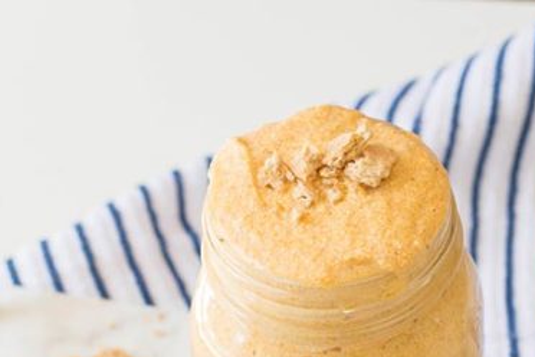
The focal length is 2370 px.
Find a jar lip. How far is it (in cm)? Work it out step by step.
Pixel: (331, 292)
Opposite edges: (222, 281), (460, 241)
Apparent span = √((460 − 222)² + (281 − 241)²) = 241 px
Real span ≈ 6.8 cm
Distance = focal length × real span ÷ apparent span = 2370 × 6.8 ÷ 241 = 66.9 cm
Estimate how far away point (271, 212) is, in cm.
67.4
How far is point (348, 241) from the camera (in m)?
0.666
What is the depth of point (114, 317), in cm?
82.2
